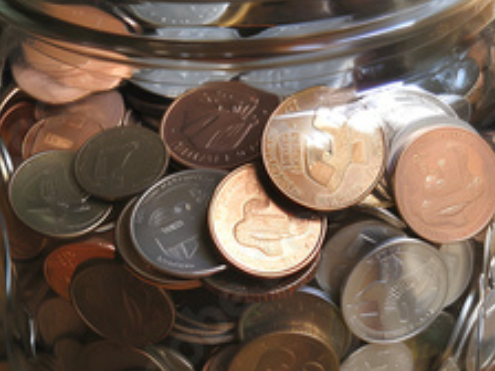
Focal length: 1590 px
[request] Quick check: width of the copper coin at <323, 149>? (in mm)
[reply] around 21 mm
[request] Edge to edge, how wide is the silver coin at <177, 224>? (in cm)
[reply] around 1.7 cm
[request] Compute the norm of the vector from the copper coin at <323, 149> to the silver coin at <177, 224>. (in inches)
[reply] around 1.1 in
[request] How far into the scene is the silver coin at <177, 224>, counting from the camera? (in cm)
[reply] around 26.9 cm
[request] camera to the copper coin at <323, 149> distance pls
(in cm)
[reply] around 26.9 cm
